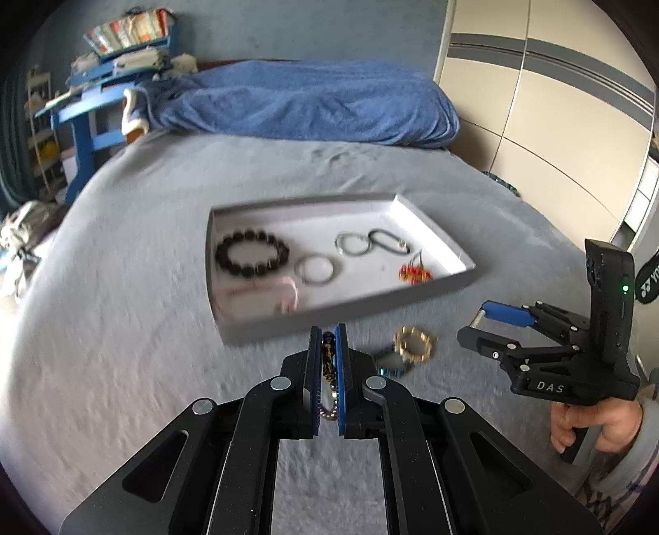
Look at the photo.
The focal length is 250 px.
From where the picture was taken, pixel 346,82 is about 86.3 cm away.
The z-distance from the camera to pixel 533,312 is 18.6 cm.
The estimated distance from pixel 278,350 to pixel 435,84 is 126.8 cm.
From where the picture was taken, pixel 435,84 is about 86.5 cm away.
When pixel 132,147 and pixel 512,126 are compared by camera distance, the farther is pixel 512,126.
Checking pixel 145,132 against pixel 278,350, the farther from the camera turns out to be pixel 145,132.
